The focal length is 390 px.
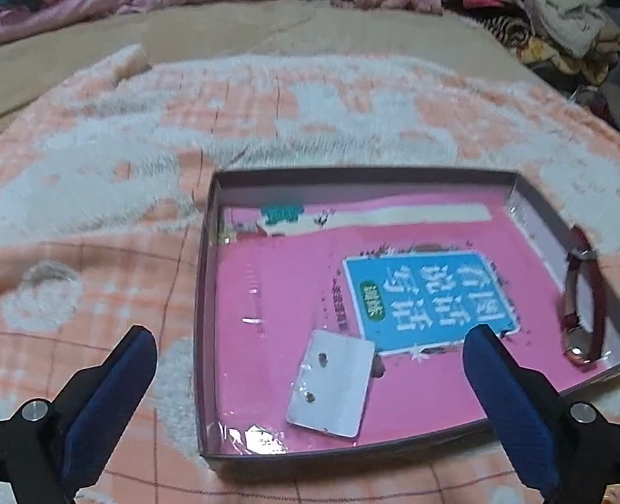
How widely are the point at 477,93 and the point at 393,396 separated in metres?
0.58

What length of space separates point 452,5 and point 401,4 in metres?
0.40

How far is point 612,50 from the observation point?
1159 millimetres

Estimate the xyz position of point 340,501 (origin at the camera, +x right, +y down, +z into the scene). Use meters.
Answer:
(0.016, 0.131, 0.172)

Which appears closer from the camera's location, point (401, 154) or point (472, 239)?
point (472, 239)

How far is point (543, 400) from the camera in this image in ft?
0.24

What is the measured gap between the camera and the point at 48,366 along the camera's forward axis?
20.6 centimetres

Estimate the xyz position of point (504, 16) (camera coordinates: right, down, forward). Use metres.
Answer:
(0.792, -0.934, 1.207)

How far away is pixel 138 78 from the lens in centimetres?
54.8

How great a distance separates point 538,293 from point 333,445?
21.0 centimetres

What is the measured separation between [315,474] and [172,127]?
40.0cm

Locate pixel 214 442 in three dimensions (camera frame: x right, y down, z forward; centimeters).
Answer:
(-4.7, 9.7, 17.4)

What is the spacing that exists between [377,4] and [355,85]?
84.8 cm

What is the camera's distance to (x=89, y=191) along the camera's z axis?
0.33 meters

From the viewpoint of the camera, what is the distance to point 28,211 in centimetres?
30.6

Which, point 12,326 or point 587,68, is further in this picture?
point 587,68

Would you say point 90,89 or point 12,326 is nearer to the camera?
point 12,326

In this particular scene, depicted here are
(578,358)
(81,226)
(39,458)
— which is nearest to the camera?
(39,458)

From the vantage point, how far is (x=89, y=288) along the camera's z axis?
0.25 metres

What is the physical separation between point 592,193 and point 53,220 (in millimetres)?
614

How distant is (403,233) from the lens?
321 mm

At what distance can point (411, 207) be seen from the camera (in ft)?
1.12

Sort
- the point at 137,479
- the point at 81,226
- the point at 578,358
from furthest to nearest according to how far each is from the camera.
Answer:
the point at 81,226 → the point at 578,358 → the point at 137,479
